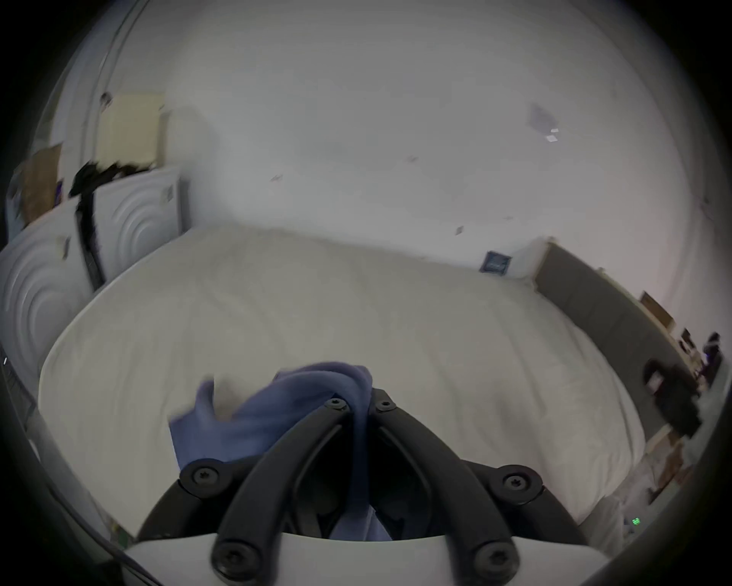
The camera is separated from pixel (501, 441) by 0.312 m.
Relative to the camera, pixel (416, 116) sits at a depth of 0.769 m.
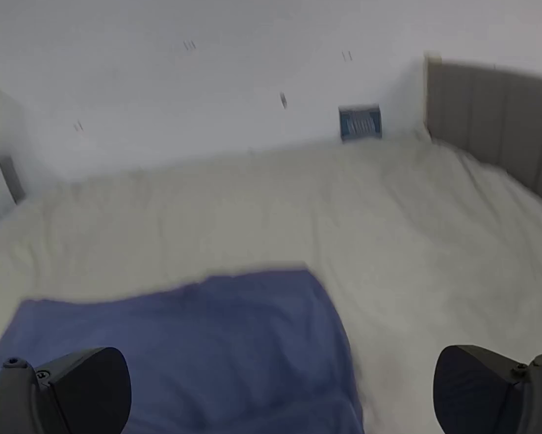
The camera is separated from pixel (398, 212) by 0.548 m.
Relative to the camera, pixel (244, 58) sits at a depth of 0.970 m.
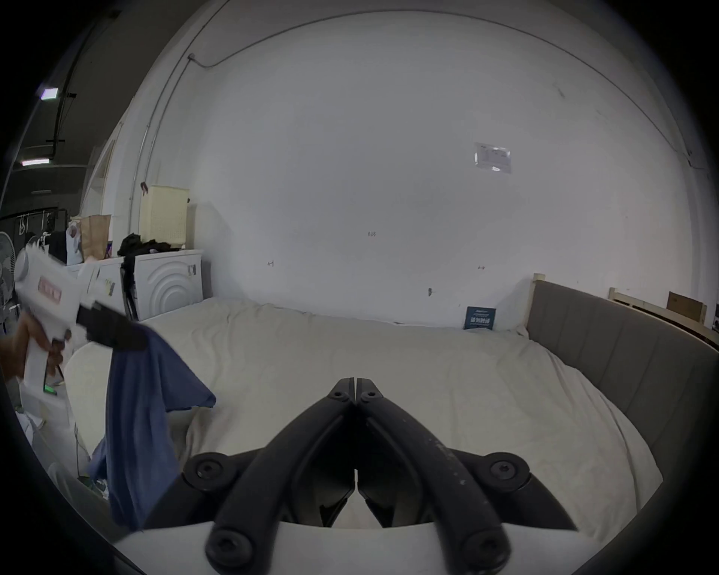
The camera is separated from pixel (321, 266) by 1.213 m.
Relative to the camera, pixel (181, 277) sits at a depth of 1.119 m.
